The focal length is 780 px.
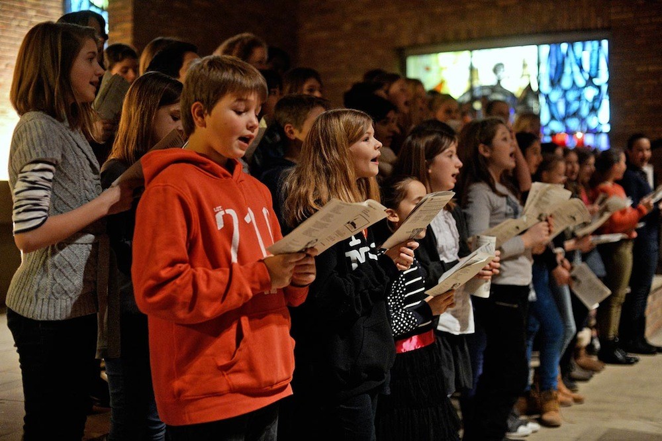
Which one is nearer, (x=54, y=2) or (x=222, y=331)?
(x=222, y=331)

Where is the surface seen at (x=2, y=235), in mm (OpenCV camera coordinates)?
(-2504, 113, 5965)

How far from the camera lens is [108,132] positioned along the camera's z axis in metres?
3.19

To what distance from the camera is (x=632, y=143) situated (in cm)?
696

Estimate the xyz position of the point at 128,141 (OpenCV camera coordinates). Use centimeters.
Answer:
(-65, -26, 253)

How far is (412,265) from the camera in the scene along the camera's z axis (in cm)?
308

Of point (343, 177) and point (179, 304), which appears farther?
point (343, 177)

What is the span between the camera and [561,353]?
4734mm

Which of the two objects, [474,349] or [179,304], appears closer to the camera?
[179,304]

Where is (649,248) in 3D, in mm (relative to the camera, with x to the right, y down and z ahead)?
(2710, 239, 6656)

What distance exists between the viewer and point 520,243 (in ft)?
13.0

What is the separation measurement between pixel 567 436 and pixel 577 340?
182cm

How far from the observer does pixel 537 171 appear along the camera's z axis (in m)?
5.05

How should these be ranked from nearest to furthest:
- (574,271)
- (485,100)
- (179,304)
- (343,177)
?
(179,304) → (343,177) → (574,271) → (485,100)

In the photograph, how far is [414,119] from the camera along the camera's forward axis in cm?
615

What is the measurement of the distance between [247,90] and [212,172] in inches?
8.8

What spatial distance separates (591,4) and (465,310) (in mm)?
6973

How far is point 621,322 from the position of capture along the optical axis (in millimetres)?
6680

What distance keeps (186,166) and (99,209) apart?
1.23 ft

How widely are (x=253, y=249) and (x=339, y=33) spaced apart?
9.15 metres

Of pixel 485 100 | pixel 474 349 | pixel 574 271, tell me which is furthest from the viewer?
pixel 485 100

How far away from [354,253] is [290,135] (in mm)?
969

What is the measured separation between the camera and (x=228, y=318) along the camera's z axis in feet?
6.18
